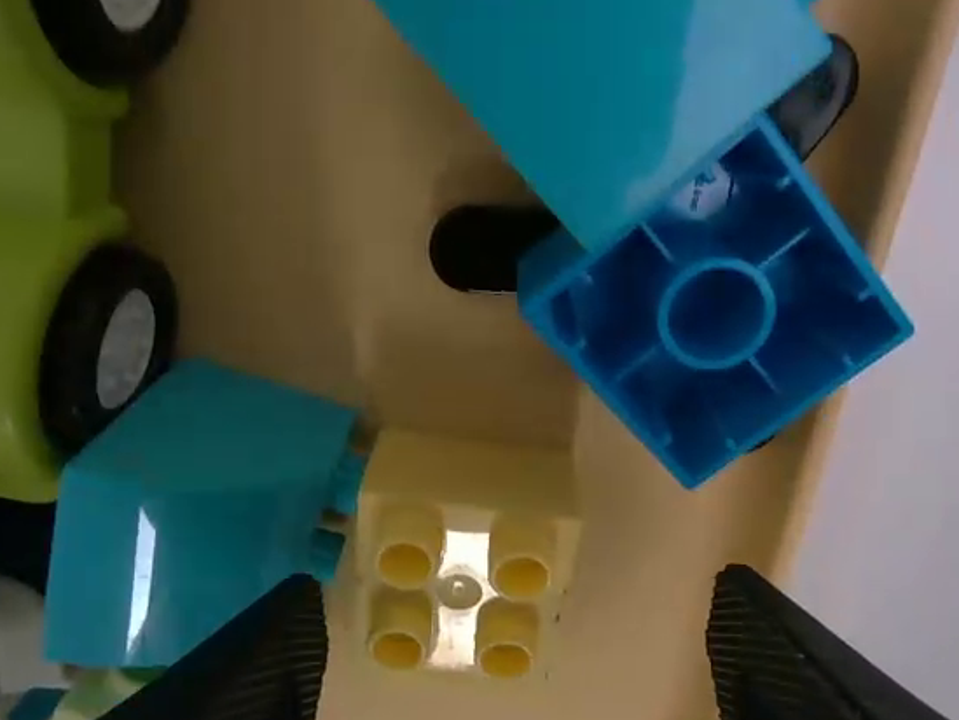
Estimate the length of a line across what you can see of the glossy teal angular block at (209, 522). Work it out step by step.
True size: about 3.8 cm
Edge pixels: (57, 501), (341, 541)
Apparent size = sqrt((341 - 57)^2 + (541 - 501)^2) = 287 px
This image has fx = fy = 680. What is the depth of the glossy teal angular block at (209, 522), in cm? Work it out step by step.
Distance from the camera = focal length * true size / apparent size = 680 * 3.8 / 287 = 9.0 cm
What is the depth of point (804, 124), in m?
0.085
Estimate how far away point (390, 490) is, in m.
0.095
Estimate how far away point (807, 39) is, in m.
0.064
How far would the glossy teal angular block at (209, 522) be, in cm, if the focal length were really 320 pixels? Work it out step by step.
Distance from the camera = focal length * true size / apparent size = 320 * 3.8 / 287 = 4.2 cm
